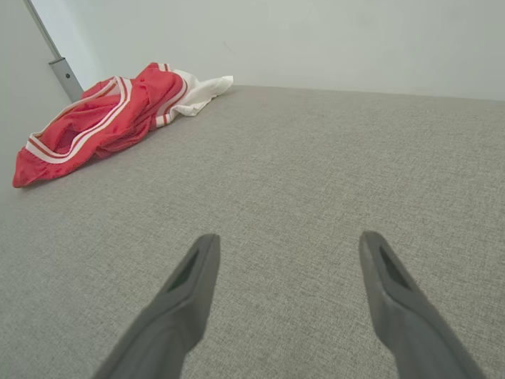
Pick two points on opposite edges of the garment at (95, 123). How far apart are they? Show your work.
Real size ~ 24.1 cm
Opposite edges: (15, 163), (194, 75)
Size in pixels = sqrt((194 - 15)**2 + (163 - 75)**2) = 199 px
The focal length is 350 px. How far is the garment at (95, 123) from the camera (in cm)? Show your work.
Distance = focal length * real size / size in pixels = 350 * 24.1 / 199 = 42.4 cm
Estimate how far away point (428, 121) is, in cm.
31.8
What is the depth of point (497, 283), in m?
0.18
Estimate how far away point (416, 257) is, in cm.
20.0
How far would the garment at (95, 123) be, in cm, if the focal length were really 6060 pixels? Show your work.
Distance = focal length * real size / size in pixels = 6060 * 24.1 / 199 = 733.9 cm
